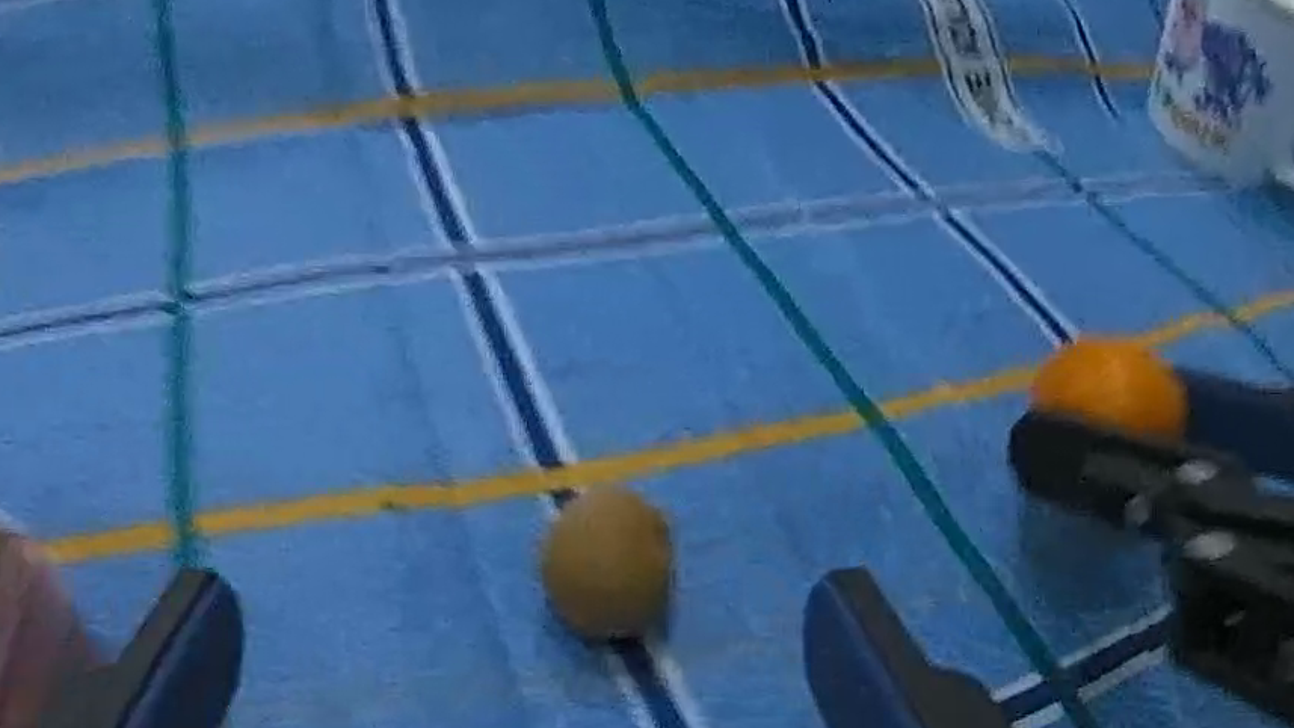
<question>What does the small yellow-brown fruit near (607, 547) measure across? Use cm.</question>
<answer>approx. 2cm</answer>
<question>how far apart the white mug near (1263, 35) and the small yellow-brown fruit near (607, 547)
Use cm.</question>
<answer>approx. 34cm</answer>
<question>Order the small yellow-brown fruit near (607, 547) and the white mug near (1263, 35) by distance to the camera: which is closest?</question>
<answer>the small yellow-brown fruit</answer>
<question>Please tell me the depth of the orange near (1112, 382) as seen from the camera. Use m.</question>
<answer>approx. 0.16m</answer>
